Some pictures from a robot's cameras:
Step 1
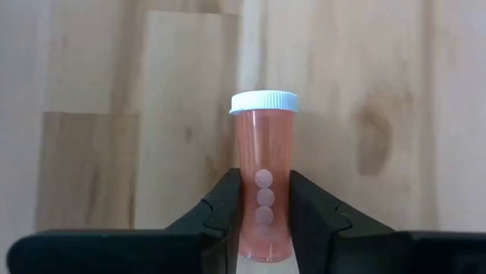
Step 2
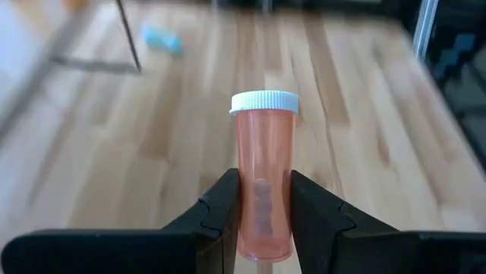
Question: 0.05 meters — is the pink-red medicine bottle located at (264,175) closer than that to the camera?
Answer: Nope.

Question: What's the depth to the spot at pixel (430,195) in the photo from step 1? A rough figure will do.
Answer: I'd say 0.12 meters.

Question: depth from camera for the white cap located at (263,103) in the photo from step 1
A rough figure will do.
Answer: I'd estimate 0.09 meters.

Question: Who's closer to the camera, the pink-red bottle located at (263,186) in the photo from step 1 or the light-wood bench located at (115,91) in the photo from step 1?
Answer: That would be the pink-red bottle.

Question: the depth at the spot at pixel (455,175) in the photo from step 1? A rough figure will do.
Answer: Roughly 0.12 meters.

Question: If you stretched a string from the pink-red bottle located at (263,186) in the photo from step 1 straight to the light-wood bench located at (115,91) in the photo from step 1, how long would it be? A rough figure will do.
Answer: Close to 0.08 meters.

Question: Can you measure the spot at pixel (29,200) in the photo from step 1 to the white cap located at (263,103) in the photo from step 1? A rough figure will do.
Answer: Somewhere around 0.11 meters.

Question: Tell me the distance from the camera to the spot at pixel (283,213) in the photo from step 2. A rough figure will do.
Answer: About 0.10 meters.

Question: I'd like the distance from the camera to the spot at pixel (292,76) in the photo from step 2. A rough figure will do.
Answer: The depth is 0.42 meters.

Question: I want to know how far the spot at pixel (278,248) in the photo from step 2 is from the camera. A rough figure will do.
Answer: I'd say 0.10 meters.

